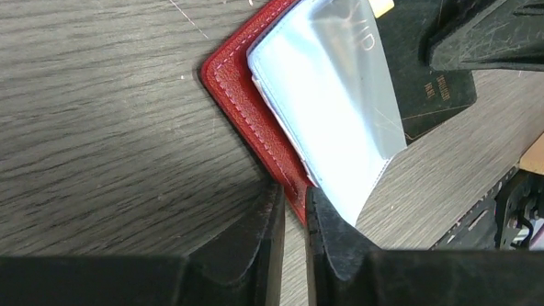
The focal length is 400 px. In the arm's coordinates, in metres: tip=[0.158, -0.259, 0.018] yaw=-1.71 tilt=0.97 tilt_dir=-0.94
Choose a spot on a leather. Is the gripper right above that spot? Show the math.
Leather: pixel (294, 198)
Spot straight below the gripper: (280, 188)
Offset right in the picture ~ 0.003 m
Offset up in the picture ~ -0.004 m
Picture right, in the arm's axes = (cos(yaw), sin(yaw)) = (cos(-1.71), sin(-1.71)) = (-0.139, -0.990)
Picture up, in the arm's axes = (-sin(yaw), cos(yaw)) = (0.990, -0.139)
Move = offset right * picture right + offset up * picture up = 0.003 * (-0.139, -0.990) + (-0.004) * (0.990, -0.139) = (-0.004, -0.002) m
Goal = tip + move = (0.158, -0.259) + (-0.004, -0.002) = (0.154, -0.261) m
Distance to move = sqrt((-0.004)**2 + (-0.002)**2) = 0.004 m
Lined up (within 0.02 m)? 0.004 < 0.02, so yes
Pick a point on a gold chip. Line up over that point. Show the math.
Gold chip: pixel (380, 0)
Spot straight below the gripper: (280, 188)
Offset right in the picture ~ 0.032 m
Offset up in the picture ~ 0.069 m
Picture right, in the arm's axes = (cos(yaw), sin(yaw)) = (cos(-1.71), sin(-1.71)) = (-0.139, -0.990)
Picture up, in the arm's axes = (-sin(yaw), cos(yaw)) = (0.990, -0.139)
Move = offset right * picture right + offset up * picture up = 0.032 * (-0.139, -0.990) + 0.069 * (0.990, -0.139) = (0.064, -0.041) m
Goal = tip + move = (0.158, -0.259) + (0.064, -0.041) = (0.222, -0.300) m
Distance to move = sqrt(0.064**2 + (-0.041)**2) = 0.076 m
Lined up already (within 0.02 m)? 0.076 >= 0.02, so no
